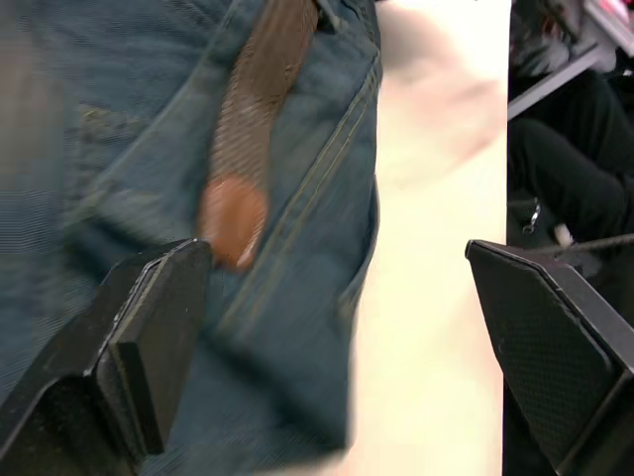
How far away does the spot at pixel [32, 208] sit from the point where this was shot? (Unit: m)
0.156 meters.

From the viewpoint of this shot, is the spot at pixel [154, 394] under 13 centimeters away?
Yes.

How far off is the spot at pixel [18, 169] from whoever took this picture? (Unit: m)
0.161 meters.

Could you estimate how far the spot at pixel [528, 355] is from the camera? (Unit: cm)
7.5 centimeters.

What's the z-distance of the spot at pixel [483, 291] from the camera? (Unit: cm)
9.5 centimeters.

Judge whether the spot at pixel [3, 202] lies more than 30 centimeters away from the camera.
No.

